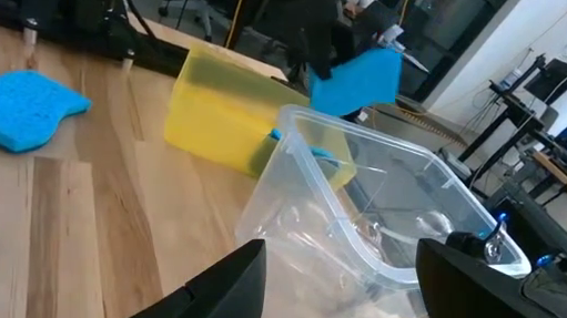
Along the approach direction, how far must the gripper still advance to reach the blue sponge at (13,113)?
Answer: The blue sponge at (13,113) is 22.3 cm ahead.
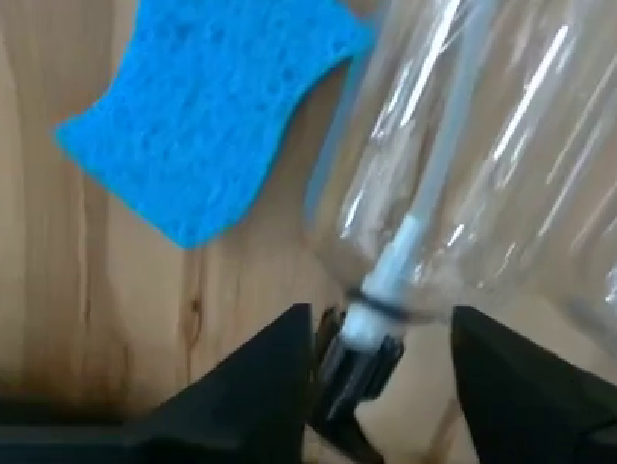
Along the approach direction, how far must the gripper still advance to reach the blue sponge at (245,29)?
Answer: The blue sponge at (245,29) is 7.6 cm ahead.
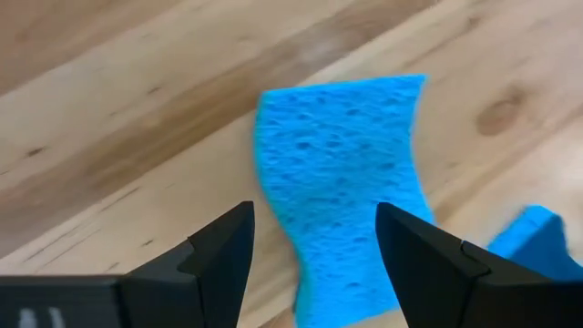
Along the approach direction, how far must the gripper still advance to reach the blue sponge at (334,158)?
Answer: The blue sponge at (334,158) is 1.4 cm ahead.
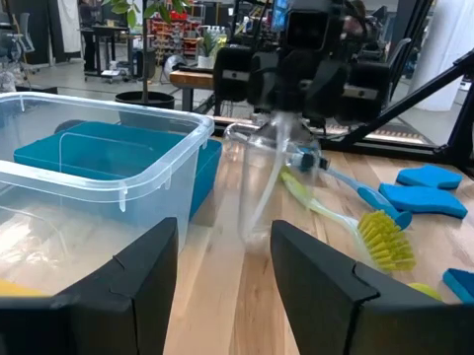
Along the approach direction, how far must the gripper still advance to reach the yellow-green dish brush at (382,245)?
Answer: The yellow-green dish brush at (382,245) is 20.2 cm ahead.
